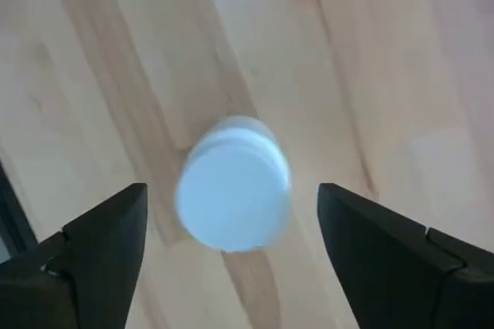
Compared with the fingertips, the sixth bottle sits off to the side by 0.2 centimetres left.
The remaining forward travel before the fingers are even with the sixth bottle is 0.9 centimetres.
